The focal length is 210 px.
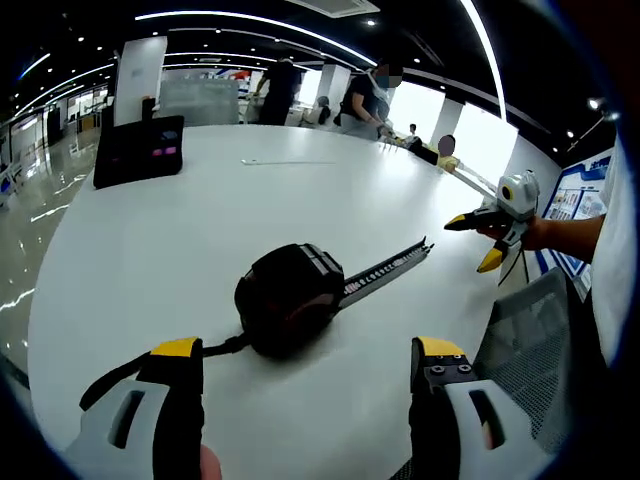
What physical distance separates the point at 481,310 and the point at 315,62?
7.045 metres

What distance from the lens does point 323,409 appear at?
132 mm

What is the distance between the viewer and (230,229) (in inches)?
11.02

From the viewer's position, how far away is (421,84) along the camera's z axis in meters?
3.689

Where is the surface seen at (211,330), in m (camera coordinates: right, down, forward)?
(-0.093, 0.078, 0.164)

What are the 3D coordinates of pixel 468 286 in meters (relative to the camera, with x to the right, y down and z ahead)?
(0.279, 0.077, 0.305)

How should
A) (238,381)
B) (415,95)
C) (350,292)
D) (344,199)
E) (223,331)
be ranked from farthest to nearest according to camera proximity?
(415,95), (344,199), (350,292), (223,331), (238,381)

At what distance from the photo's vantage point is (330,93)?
476.1cm

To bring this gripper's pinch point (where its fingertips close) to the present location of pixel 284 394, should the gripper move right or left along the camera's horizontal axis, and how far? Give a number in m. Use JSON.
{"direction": "left", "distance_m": 0.028}

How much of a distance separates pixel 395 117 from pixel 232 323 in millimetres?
5977

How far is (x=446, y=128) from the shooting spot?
371.9cm

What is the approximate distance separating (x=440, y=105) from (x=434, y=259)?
5405 millimetres

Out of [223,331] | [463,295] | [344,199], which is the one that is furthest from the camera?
[344,199]

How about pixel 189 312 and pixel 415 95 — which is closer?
pixel 189 312

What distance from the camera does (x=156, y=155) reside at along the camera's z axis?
0.336 meters

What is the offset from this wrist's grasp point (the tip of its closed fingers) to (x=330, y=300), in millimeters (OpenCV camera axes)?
(8, -16, 40)

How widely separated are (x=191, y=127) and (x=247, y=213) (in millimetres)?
831

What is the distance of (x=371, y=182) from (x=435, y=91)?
534.1cm

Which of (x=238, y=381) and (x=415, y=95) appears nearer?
(x=238, y=381)

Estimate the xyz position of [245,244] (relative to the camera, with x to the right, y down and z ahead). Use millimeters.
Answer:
(-89, 1, 264)

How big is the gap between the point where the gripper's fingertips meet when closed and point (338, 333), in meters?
0.087

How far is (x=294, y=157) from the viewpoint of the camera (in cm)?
61.3

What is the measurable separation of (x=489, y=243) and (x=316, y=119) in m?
3.384

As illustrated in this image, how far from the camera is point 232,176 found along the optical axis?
41.6cm

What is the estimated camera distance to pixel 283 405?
12.9 centimetres

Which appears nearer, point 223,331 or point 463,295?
point 223,331

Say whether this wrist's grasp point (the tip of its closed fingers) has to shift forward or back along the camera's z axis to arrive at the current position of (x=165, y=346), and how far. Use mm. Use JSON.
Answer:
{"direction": "back", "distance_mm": 34}
